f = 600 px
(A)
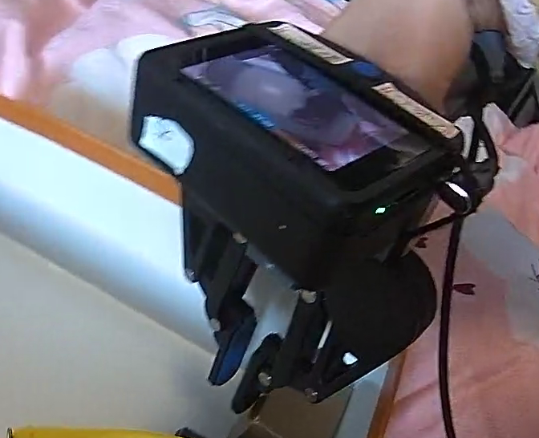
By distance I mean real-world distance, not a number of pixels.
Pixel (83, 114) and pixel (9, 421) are 20.2 centimeters apart.
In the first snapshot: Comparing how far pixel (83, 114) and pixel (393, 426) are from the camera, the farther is pixel (83, 114).
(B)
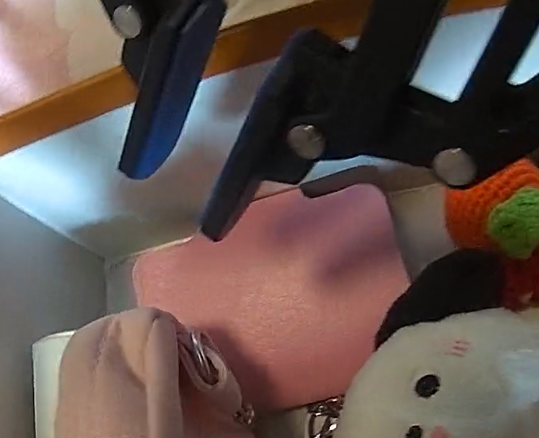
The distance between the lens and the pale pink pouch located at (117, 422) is 13.1 centimeters.
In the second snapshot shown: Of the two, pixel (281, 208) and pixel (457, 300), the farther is pixel (281, 208).
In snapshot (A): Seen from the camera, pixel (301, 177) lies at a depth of 14.0 centimeters.
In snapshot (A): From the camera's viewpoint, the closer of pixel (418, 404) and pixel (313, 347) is pixel (313, 347).
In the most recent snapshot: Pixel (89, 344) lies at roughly 14.7 centimeters from the camera.
